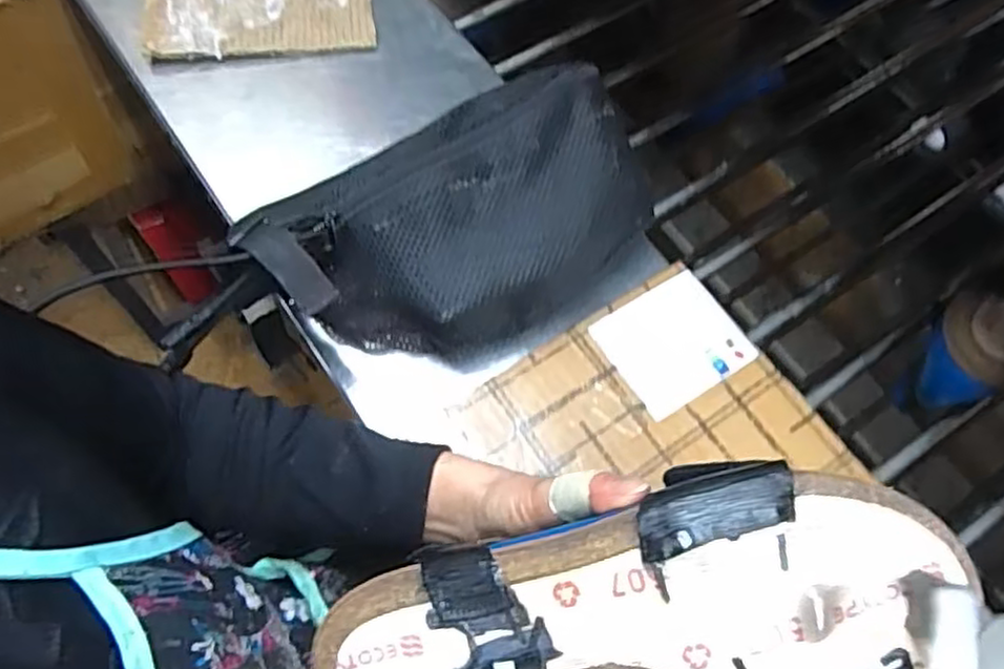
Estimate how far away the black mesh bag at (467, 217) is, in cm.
46.3
